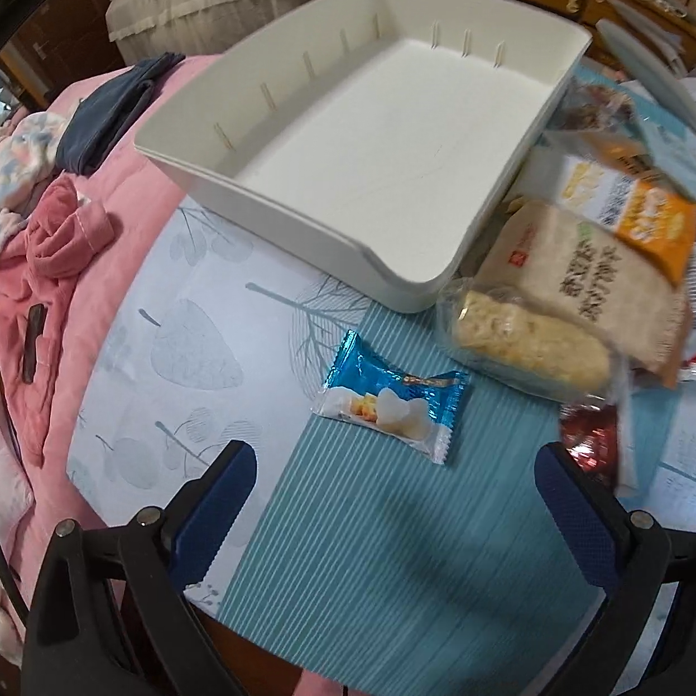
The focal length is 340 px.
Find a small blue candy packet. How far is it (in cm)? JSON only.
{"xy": [366, 392], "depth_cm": 18.1}
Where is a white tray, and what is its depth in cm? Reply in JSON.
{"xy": [360, 133], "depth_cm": 24.3}
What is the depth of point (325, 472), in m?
0.189
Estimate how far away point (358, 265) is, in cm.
14.7
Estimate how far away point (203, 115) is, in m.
0.198
